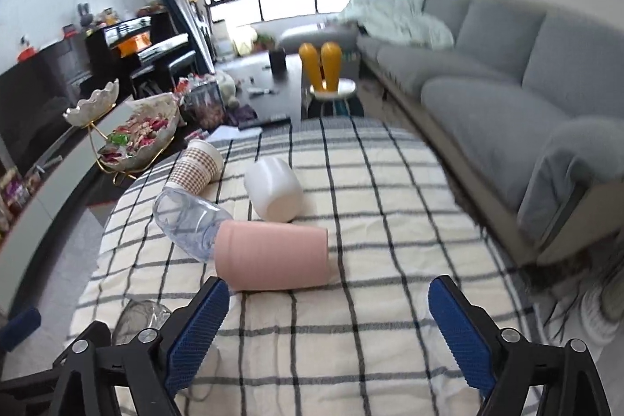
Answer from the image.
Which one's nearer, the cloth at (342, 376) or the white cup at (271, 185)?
It looks like the cloth is nearer.

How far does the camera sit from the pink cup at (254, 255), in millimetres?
Close to 239 millimetres.

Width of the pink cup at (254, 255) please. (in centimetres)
Close to 6.5 centimetres.

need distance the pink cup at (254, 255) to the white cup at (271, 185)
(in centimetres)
Estimated: 10.6 centimetres.

